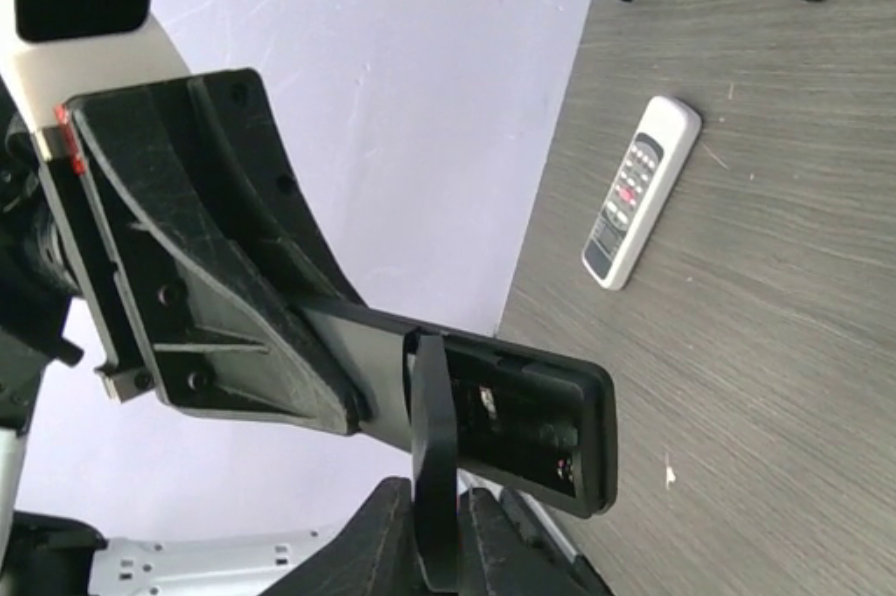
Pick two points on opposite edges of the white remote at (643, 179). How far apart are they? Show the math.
Real size ≈ 13.1 cm
Edges: (596, 278), (680, 103)
Size in the image = √((680 − 596)² + (278 − 103)²) = 194 px
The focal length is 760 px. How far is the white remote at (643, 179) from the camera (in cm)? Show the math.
Depth = focal length × real size / size in the image = 760 × 13.1 / 194 = 51.3 cm
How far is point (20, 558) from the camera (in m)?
0.493
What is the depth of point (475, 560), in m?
0.099
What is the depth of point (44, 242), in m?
0.297
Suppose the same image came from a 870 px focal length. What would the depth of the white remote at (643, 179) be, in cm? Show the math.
Depth = focal length × real size / size in the image = 870 × 13.1 / 194 = 58.7 cm
